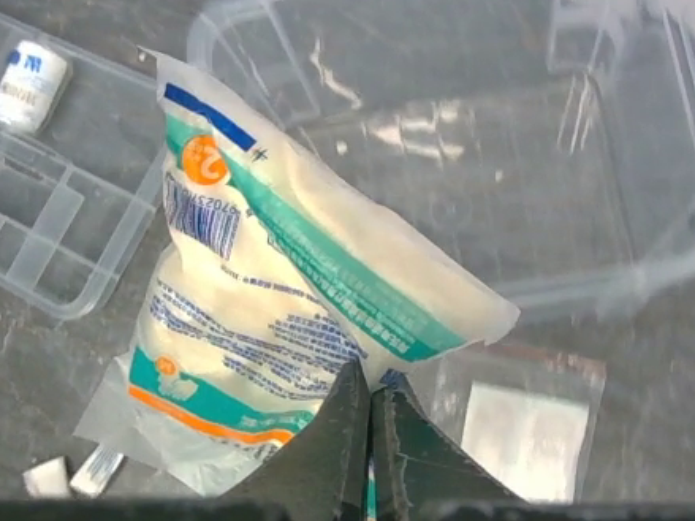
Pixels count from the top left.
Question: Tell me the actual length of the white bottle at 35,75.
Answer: I'd put the white bottle at 35,75 at 58 mm.

